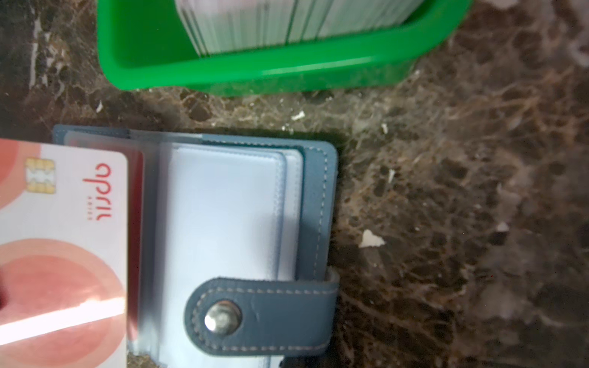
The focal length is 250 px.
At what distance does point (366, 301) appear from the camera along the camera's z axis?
0.087 meters

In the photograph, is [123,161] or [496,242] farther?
[123,161]

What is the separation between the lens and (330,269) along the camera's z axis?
0.297 feet

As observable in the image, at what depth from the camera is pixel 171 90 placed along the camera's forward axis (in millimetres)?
126

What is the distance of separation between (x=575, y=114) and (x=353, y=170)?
62mm

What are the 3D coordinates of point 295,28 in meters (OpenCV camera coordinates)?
(0.001, -0.032, 0.060)

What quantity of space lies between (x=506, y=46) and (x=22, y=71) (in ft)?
0.847

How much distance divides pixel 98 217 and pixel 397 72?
0.382ft

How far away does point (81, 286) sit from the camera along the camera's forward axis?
0.099m

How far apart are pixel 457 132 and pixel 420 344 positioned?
66mm

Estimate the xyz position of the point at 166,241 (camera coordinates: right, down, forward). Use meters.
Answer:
(-0.052, 0.023, 0.107)

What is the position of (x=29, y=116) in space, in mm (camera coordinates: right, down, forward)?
(-168, -39, 175)

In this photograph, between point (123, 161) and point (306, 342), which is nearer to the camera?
point (306, 342)

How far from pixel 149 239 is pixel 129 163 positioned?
30 mm

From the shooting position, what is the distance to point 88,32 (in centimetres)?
15.1

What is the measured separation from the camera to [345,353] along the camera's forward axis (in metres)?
0.090

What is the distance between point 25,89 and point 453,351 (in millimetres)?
266

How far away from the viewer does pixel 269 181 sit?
89mm

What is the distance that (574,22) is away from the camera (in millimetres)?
67

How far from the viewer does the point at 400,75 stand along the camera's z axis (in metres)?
0.080
